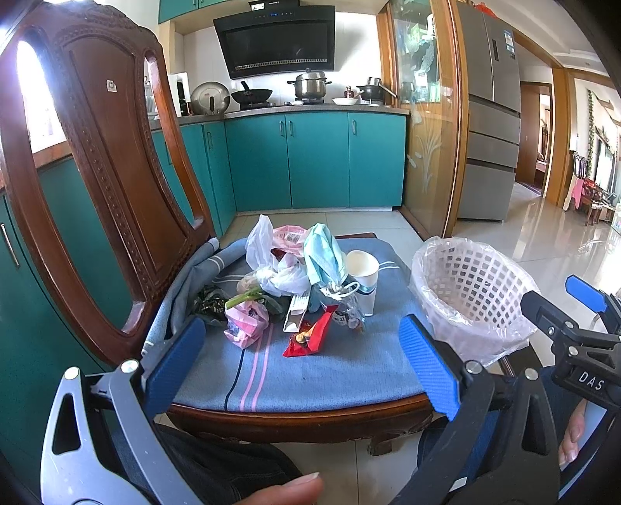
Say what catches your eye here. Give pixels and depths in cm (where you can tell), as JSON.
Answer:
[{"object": "crumpled pink bag", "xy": [246, 323], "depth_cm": 30.8}, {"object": "wooden chair", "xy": [97, 163]}, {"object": "small white box", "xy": [297, 313], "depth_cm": 30.3}, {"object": "blue cushion", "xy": [330, 365], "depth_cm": 28.5}, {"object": "red wrapper", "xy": [308, 336], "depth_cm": 27.8}, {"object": "bunched pale blue mask", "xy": [322, 258], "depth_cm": 30.3}]

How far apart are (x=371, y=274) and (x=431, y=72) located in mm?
1425

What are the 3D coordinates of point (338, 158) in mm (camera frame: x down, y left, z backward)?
(-643, -263, -1576)

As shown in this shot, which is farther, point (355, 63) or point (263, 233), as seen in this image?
point (355, 63)

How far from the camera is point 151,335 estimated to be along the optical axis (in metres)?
0.239

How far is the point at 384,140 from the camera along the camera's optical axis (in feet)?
4.893

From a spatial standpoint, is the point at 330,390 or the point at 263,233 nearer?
the point at 330,390

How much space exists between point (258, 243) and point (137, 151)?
259 millimetres

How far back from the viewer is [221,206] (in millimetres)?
1452

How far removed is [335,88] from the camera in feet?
5.659

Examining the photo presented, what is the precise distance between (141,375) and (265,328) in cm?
28.6

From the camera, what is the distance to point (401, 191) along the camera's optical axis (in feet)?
5.564

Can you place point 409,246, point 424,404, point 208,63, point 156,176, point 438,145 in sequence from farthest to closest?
point 208,63 → point 409,246 → point 438,145 → point 156,176 → point 424,404

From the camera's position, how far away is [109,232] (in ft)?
0.784

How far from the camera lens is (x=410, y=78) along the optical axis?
1.233m

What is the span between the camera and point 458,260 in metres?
0.443

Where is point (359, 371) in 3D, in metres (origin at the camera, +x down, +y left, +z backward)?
(0.155, -0.075, -0.271)

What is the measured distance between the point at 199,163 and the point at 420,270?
3.842 ft
